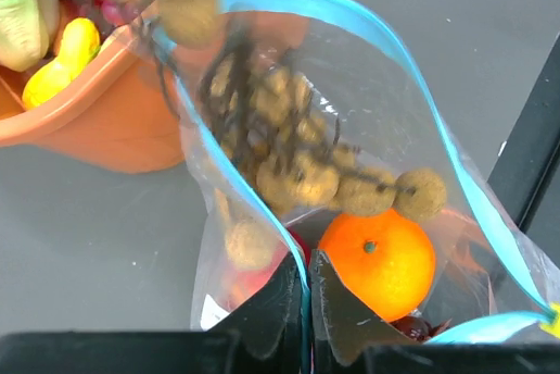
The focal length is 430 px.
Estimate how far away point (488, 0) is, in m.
0.355
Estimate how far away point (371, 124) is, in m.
0.337
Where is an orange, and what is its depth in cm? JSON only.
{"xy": [381, 254], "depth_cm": 25.0}
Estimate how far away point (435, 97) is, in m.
0.348
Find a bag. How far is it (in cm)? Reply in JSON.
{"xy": [361, 83], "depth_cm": 33.6}
